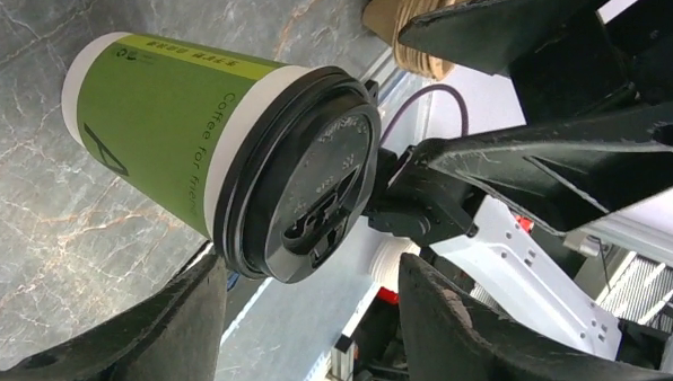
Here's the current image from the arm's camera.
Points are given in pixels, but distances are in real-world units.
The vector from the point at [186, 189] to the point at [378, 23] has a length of 318 millimetres.
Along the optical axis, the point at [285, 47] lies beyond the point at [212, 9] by 81 millimetres.
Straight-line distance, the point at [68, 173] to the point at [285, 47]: 181 millimetres.
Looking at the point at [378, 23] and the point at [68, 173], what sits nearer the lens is the point at [68, 173].
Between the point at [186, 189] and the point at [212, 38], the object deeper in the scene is the point at [212, 38].
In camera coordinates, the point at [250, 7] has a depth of 300 millimetres.
